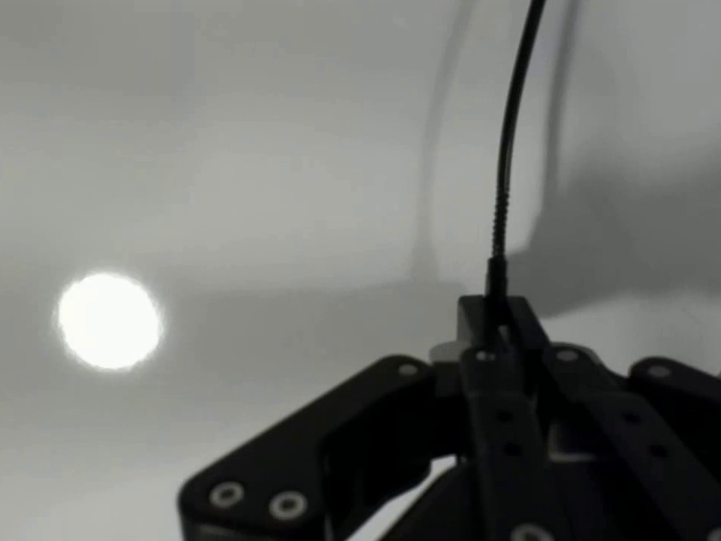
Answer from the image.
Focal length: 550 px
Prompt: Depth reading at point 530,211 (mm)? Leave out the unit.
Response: 181

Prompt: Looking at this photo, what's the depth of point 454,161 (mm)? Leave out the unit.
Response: 180

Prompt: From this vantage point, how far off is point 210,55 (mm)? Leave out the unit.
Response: 181

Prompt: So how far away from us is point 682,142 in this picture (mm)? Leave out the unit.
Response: 169

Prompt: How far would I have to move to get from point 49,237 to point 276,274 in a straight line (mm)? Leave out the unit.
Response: 81

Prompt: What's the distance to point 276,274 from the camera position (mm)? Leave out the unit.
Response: 196

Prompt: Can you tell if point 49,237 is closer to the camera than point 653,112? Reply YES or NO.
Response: NO.

